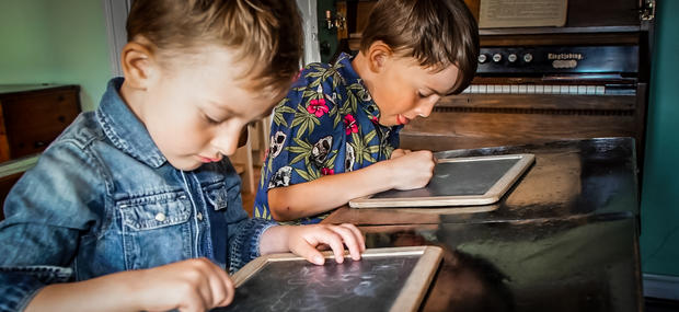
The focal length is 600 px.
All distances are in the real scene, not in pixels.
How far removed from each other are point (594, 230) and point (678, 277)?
2581 millimetres

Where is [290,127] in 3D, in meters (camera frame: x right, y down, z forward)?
(-0.11, -0.07, 1.37)

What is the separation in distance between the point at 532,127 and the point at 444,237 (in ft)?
6.20

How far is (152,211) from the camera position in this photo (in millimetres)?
951

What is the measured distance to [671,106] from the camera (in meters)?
2.82

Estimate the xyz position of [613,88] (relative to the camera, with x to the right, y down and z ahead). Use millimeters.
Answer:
(1159, -287, 2518)

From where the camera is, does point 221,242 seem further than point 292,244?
Yes

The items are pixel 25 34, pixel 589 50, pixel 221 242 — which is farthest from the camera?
pixel 25 34

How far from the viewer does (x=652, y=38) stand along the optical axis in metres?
2.63

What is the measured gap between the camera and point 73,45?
3521mm

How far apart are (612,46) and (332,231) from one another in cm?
221

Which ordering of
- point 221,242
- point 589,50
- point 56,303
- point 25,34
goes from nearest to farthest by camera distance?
point 56,303, point 221,242, point 589,50, point 25,34

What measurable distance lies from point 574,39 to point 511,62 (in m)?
0.29

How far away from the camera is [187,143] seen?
860mm

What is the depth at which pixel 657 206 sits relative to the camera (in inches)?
119

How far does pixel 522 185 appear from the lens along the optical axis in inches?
49.4

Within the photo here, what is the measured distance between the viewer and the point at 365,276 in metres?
0.78

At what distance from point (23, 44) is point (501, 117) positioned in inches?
118

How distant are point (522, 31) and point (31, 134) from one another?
2.91 metres

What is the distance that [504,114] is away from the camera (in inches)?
107

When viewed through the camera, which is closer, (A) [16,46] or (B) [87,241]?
(B) [87,241]

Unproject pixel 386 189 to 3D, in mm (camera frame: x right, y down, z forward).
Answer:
(101, 74, 1299)

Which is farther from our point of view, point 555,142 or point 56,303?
point 555,142
